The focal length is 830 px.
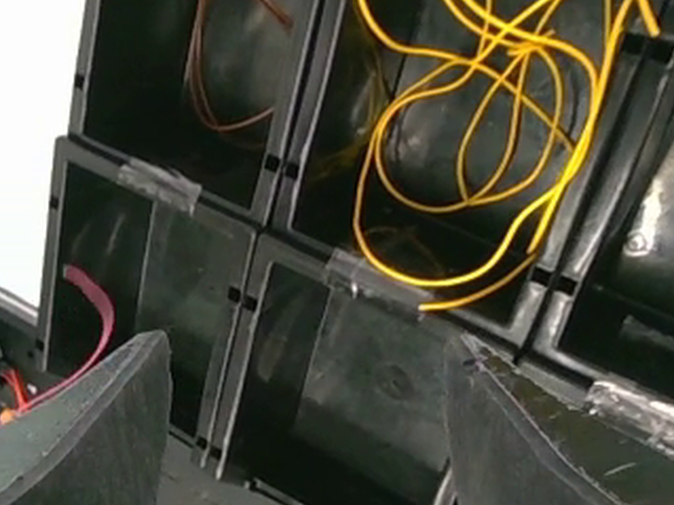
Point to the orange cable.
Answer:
(472, 64)

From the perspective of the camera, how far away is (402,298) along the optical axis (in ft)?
1.102

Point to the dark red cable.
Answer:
(275, 11)

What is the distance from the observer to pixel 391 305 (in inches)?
13.32

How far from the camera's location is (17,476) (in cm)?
8.4

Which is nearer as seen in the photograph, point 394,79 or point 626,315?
point 626,315

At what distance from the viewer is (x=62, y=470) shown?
0.290 feet

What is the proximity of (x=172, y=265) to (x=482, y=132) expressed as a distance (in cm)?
20.5

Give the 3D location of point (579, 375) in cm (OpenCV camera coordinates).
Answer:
(9.1, 4.6, 31.4)

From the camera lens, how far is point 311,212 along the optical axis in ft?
1.211

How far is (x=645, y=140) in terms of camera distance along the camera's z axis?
28.6 centimetres

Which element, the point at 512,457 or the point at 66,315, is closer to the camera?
the point at 512,457

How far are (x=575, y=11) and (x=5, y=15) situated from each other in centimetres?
34.8

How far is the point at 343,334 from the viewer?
44.8 centimetres

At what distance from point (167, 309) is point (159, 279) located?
0.019 meters

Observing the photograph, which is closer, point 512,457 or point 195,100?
point 512,457

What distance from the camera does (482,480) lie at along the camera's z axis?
120 millimetres

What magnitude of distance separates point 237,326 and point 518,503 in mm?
289

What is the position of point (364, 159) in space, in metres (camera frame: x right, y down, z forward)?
(0.013, -0.045, 0.403)
